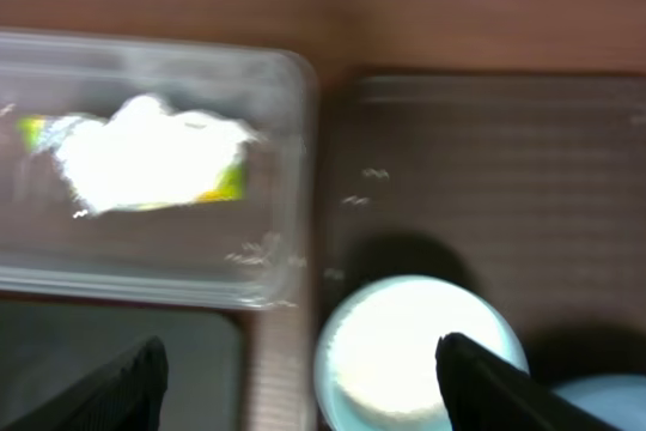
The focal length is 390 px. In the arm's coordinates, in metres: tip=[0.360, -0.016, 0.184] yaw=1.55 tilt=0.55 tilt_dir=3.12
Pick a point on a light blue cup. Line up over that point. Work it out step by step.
Light blue cup: at (497, 339)
Going straight down, the gripper lands at: (299, 286)
Offset right in the image ≈ 0.122 m
Offset up in the image ≈ -0.027 m
Image right, in the arm's axes = (cos(yaw), sin(yaw)) = (cos(1.55), sin(1.55)) = (0.021, 1.000)
Image up, in the arm's axes = (-sin(yaw), cos(yaw)) = (-1.000, 0.021)
Move = offset right * image right + offset up * image up = 0.122 * (0.021, 1.000) + (-0.027) * (-1.000, 0.021) = (0.030, 0.121) m
Target = tip + move = (0.360, -0.016) + (0.030, 0.121) = (0.390, 0.105) m
Length of the move = sqrt(0.030^2 + 0.121^2) = 0.125 m
Lined up already (within 0.02 m)? 0.125 >= 0.02, so no
